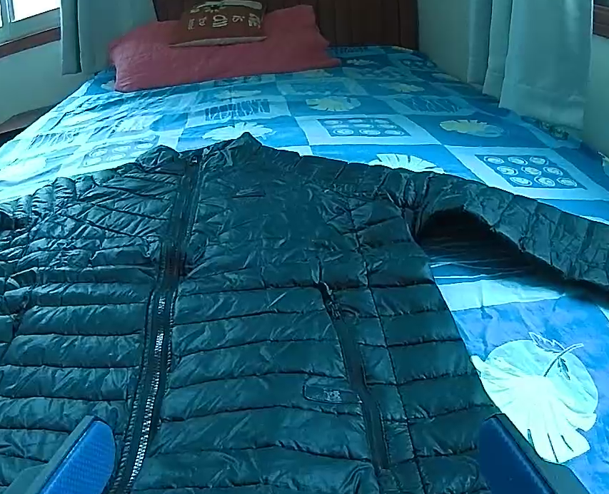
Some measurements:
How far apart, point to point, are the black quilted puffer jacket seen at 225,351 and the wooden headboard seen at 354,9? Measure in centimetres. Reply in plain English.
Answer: They're about 178.9 centimeters apart.
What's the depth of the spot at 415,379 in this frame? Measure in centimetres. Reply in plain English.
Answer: 31.4 centimeters from the camera.
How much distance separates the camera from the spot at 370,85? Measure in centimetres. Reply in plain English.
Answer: Depth: 122.5 centimeters.
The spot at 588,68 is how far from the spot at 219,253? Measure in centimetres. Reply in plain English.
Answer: roughly 76.1 centimeters
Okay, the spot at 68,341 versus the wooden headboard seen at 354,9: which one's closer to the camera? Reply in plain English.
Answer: The spot at 68,341 is nearer.
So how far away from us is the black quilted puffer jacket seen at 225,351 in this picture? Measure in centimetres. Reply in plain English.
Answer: The black quilted puffer jacket seen at 225,351 sits about 33.8 centimeters away.
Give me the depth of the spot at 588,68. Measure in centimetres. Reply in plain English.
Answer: 67.7 centimeters.
